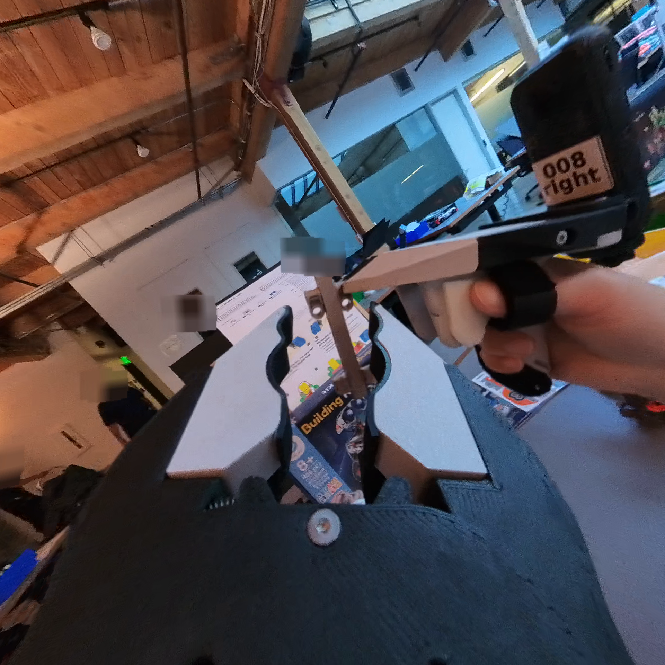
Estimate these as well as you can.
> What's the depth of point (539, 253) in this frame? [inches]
5.1 in
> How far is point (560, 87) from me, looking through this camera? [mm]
150 mm
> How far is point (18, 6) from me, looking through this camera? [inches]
68.2 in
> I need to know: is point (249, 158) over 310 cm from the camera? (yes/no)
Yes
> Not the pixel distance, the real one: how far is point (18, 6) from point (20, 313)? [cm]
493.8 cm
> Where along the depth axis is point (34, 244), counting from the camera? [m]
3.236 m
